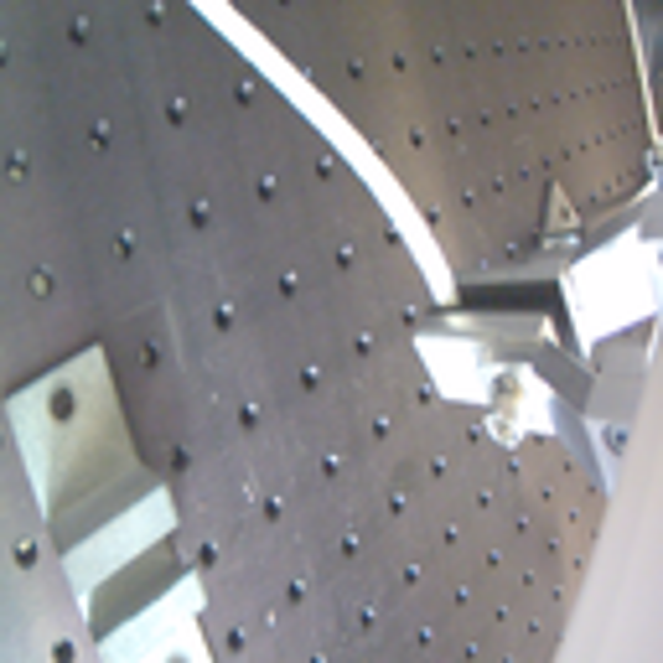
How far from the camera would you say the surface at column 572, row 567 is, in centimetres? The depth is 28.7 centimetres.
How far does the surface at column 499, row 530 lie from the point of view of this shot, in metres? Depth: 0.244 metres.
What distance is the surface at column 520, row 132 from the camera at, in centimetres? Close to 26.2 centimetres.
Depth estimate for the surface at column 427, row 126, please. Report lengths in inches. I'd estimate 8.7 inches.
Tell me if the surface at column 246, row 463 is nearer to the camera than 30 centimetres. Yes
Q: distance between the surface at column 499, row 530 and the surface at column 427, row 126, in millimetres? About 144 millimetres apart.
